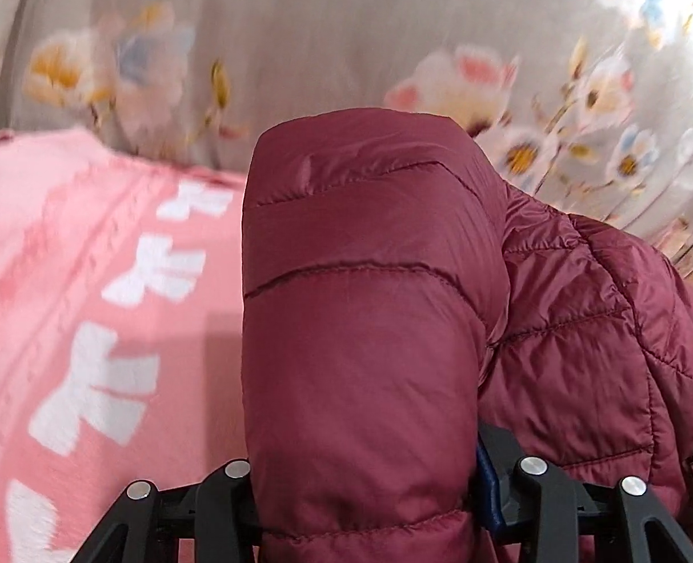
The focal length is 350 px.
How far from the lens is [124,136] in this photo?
424 millimetres

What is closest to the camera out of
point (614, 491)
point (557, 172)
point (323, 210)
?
point (614, 491)

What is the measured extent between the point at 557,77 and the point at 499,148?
0.160 m

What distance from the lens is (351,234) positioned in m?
0.093

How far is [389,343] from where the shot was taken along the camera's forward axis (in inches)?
3.05

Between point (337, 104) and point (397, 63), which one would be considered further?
point (337, 104)

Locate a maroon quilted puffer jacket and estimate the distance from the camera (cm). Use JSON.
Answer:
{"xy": [373, 349], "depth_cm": 7.6}

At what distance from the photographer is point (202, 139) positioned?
0.452m

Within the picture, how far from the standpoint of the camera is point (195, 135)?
0.446 m

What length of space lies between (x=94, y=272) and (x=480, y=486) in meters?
0.367

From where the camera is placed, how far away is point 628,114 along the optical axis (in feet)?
1.483

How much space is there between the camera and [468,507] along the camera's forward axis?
0.240ft

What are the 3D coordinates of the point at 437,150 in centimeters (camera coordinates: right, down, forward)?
(3.2, -4.9, 12.0)

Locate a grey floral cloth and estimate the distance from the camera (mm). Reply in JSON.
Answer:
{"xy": [327, 29], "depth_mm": 343}

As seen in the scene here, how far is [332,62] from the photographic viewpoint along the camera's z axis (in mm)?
374

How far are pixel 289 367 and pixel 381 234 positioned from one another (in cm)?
4.3

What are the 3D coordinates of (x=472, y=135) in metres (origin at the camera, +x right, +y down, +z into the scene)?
(0.178, -0.217, 0.458)

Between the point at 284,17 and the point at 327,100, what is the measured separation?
0.130 m

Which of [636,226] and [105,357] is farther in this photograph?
[636,226]
